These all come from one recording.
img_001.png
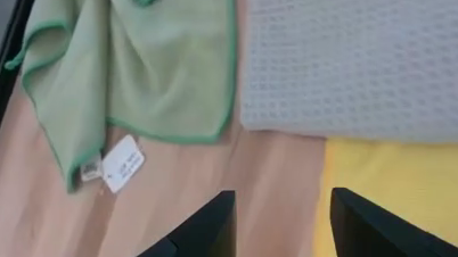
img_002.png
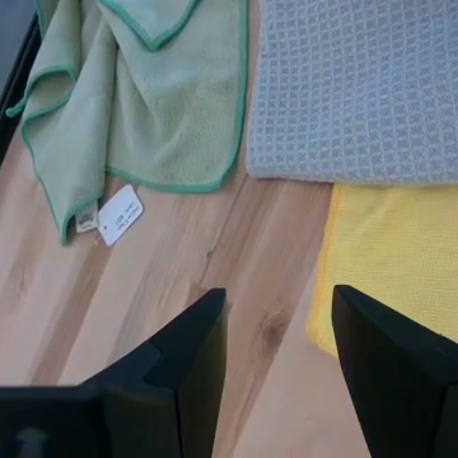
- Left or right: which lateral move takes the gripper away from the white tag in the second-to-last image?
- Right.
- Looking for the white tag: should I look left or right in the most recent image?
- Left.
